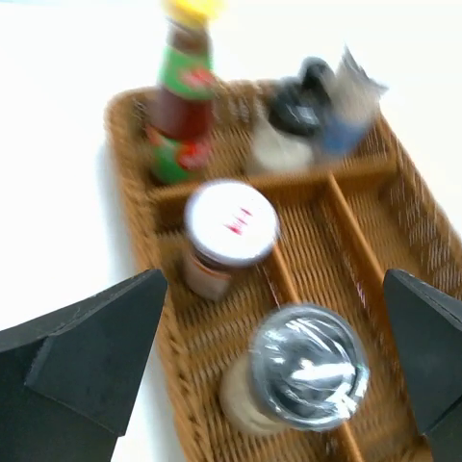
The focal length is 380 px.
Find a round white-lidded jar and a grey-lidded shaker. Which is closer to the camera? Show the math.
Round white-lidded jar: pixel (230, 220), depth ≈ 26.1 cm
Grey-lidded shaker: pixel (301, 379), depth ≈ 18.1 cm
Depths: 18.1 < 26.1
Closer to the camera: grey-lidded shaker
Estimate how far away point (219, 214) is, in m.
0.261
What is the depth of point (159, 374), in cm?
29.4
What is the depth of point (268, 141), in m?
0.342
